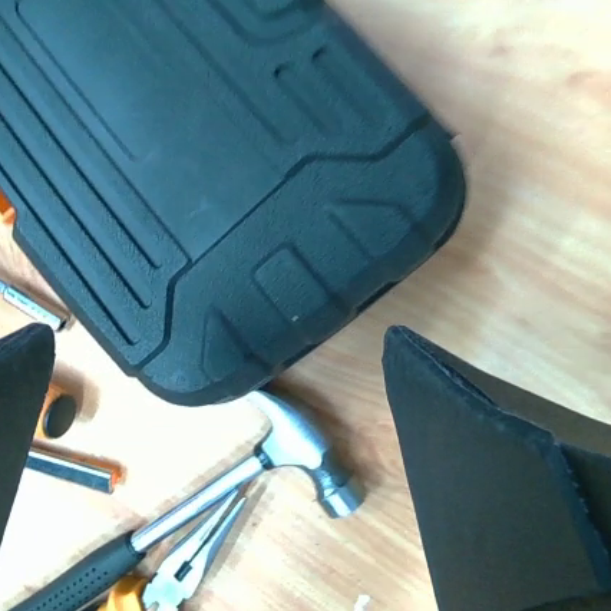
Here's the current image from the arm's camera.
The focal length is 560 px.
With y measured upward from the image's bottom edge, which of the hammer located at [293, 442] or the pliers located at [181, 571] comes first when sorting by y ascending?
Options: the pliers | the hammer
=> the pliers
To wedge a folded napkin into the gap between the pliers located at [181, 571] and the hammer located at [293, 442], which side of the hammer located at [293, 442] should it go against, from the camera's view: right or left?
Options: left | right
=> left
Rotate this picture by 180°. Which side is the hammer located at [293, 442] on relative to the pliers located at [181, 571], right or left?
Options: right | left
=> left
